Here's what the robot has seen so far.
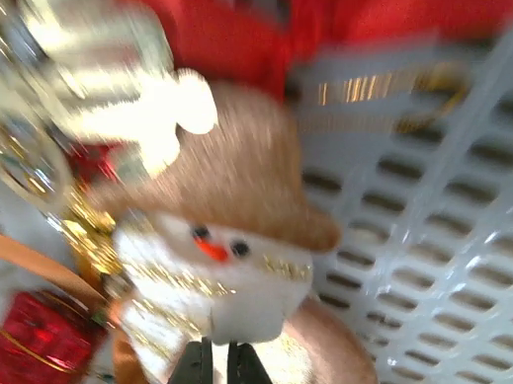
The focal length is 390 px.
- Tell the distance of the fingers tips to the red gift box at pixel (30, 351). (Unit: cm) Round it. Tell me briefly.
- About 8 cm.
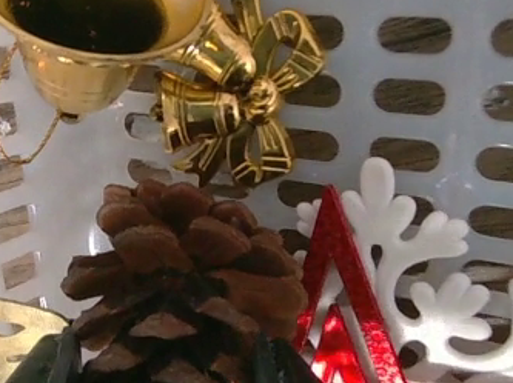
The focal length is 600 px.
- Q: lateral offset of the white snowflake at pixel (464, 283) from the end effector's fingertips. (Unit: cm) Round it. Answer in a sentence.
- It comes to 4 cm to the right.
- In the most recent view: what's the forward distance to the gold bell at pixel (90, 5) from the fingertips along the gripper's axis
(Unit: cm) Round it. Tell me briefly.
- 3 cm along the approach axis.
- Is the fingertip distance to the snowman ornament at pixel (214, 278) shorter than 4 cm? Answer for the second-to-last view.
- Yes.
